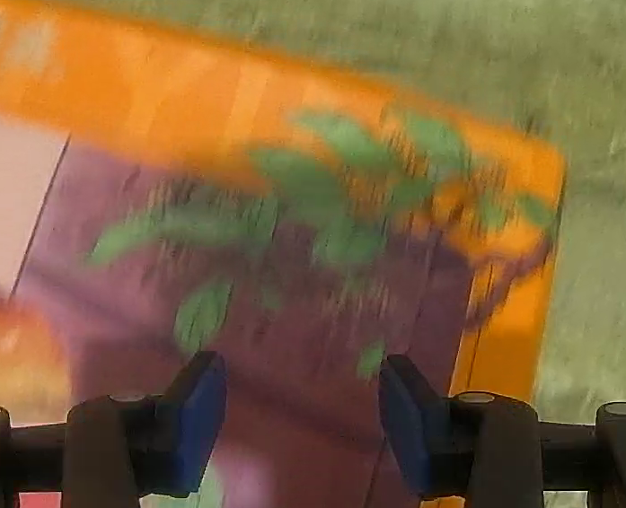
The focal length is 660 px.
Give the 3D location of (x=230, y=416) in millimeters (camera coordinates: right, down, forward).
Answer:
(-23, 46, 185)

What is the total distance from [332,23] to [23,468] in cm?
23.4

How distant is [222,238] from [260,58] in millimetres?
60

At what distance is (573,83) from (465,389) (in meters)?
0.168

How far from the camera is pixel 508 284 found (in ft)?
0.653

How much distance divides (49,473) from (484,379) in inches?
5.30

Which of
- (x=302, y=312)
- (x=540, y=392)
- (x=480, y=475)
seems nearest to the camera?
(x=480, y=475)

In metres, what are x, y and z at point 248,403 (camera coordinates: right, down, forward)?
(-0.018, 0.042, 0.186)

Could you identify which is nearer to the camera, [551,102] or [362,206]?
[362,206]

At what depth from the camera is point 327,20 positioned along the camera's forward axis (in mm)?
278

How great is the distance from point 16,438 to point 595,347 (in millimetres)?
233

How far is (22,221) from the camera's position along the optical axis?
7.49 inches

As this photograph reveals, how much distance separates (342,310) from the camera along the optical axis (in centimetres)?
19.4

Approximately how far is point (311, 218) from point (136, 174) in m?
0.054

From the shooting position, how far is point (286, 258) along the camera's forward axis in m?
0.196

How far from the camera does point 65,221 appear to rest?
0.630 ft

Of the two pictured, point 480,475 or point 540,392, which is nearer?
point 480,475

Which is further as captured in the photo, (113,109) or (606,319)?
(606,319)

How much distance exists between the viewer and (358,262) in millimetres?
197

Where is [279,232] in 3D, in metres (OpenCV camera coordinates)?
(-0.010, -0.006, 0.198)

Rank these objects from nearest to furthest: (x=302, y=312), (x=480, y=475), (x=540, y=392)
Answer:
(x=480, y=475), (x=302, y=312), (x=540, y=392)

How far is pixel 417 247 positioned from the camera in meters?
0.199

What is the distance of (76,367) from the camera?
0.604ft
